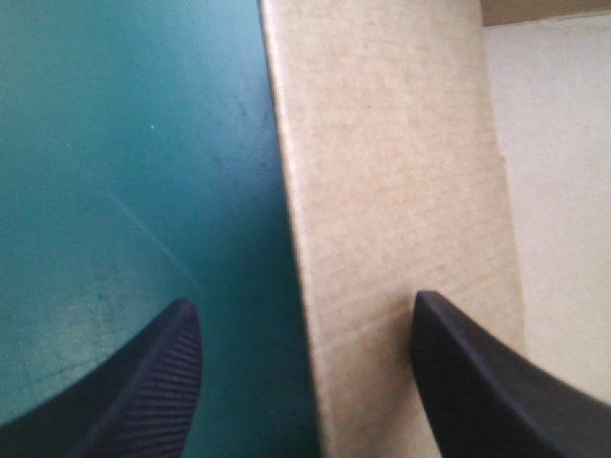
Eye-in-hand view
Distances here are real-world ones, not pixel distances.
The distance separating the point at (96,16) and the point at (470,269) is roughly one hundred eighty-four millimetres.
Straight-line distance, the point at (383,183) to the point at (448,384): fifty-one millimetres.
Measured from the camera, the point at (382,271) is one hundred nineteen millimetres away.
The distance from the camera to the point at (267,371) comes out to two hundred fourteen millimetres.
Between the point at (96,16) and the point at (448,384), the object deeper in the scene is the point at (96,16).
Of the point at (470,269) and the point at (383,183), the one farther from the camera is the point at (470,269).
